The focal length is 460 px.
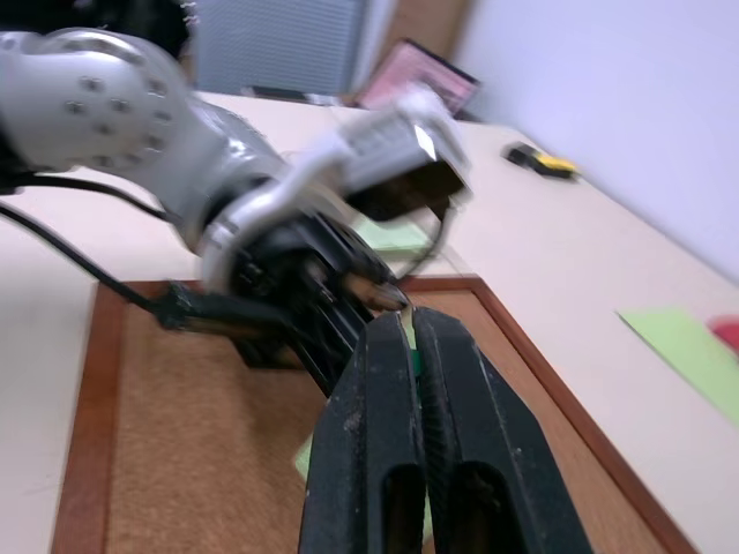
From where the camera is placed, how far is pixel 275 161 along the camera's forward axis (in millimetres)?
205

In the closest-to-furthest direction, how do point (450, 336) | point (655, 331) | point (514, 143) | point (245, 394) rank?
point (450, 336), point (245, 394), point (655, 331), point (514, 143)

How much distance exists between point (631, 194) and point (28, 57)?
76.6 centimetres

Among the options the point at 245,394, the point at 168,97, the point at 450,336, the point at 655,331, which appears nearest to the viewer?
the point at 450,336

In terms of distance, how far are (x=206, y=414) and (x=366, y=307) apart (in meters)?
0.109

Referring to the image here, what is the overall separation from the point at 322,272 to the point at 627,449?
25.9 centimetres

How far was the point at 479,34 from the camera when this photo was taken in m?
0.948

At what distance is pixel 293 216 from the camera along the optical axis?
0.553 feet

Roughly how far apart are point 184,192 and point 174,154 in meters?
0.017

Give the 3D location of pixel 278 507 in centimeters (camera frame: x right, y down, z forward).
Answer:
(-3.8, 10.1, 20.1)

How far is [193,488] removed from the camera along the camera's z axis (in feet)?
0.647

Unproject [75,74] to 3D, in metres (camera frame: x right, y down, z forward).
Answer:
(-0.106, -0.076, 0.165)

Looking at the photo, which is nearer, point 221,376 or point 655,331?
point 221,376

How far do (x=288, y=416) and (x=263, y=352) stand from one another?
0.067 metres

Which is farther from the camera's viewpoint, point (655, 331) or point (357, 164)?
point (655, 331)

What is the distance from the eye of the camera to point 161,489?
0.193 meters

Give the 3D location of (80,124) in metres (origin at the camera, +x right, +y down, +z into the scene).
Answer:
(-0.109, -0.060, 0.173)

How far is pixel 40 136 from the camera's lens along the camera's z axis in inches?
6.80

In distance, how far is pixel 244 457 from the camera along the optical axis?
214 millimetres

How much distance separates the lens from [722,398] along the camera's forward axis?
1.227ft

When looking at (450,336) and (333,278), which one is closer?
(450,336)

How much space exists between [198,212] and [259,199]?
45mm

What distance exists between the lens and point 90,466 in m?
0.191
